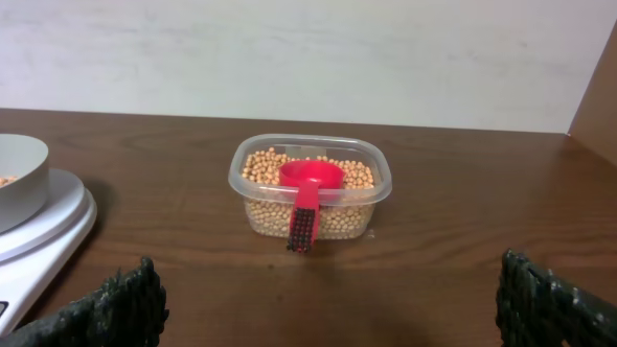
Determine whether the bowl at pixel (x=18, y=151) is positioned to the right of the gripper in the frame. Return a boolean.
False
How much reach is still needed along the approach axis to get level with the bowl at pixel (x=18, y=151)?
The bowl at pixel (x=18, y=151) is 0.226 meters ahead.
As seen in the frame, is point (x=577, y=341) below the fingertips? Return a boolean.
True.
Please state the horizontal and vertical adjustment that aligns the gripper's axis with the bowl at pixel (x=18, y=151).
It's 0.292 meters left and 0.044 meters down in the gripper's frame.
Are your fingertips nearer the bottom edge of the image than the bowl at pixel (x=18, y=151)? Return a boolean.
True.
